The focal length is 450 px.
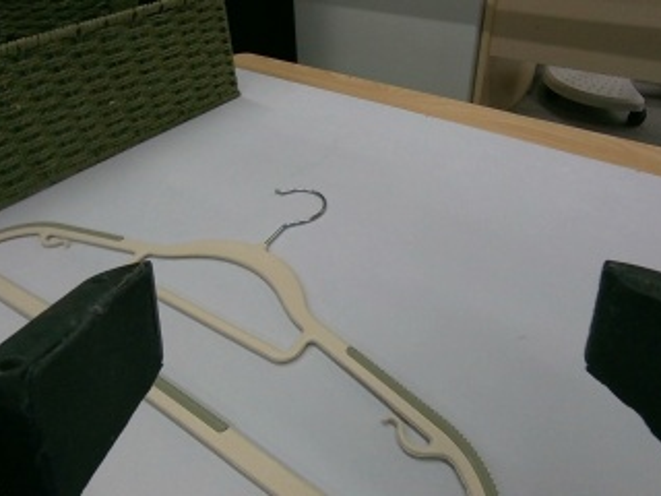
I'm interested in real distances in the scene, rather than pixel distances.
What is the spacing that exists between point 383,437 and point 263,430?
59mm

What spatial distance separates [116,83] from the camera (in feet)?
1.394

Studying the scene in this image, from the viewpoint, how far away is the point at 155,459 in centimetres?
21.4

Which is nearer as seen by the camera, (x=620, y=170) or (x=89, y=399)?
(x=89, y=399)

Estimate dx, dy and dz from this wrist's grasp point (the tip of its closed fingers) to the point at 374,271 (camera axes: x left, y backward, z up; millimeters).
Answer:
(-21, -189, -9)

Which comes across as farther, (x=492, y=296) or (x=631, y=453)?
(x=492, y=296)

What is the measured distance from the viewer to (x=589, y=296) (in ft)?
0.894

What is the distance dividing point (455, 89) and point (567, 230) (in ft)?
4.389

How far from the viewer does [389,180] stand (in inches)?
15.14

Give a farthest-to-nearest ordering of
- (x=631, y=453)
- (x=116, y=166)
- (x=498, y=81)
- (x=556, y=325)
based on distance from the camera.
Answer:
(x=498, y=81) → (x=116, y=166) → (x=556, y=325) → (x=631, y=453)

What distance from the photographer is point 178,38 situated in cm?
45.6

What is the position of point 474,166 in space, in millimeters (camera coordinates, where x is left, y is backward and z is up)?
(-126, -392, 71)

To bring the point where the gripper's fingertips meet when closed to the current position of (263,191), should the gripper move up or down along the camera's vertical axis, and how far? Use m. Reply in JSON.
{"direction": "up", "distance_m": 0.055}

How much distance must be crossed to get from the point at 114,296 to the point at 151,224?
30.5 centimetres

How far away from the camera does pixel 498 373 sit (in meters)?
0.237

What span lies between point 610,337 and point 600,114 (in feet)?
6.468

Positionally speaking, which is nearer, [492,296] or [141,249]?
[492,296]

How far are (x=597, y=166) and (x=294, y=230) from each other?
263mm

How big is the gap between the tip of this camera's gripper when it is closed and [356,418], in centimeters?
13.6

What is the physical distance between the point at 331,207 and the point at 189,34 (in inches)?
10.22

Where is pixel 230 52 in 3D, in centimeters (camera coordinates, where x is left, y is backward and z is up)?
(11.4, -50.8, 22.2)

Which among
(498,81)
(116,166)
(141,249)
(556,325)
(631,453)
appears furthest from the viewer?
(498,81)

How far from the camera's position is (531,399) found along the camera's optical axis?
224mm

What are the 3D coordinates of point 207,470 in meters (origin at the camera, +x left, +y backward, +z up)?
(0.057, -0.209, -0.104)

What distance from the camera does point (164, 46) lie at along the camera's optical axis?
0.446 meters

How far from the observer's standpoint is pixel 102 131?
431 millimetres

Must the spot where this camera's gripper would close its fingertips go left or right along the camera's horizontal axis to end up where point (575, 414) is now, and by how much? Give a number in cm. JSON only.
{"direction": "right", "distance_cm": 11.0}
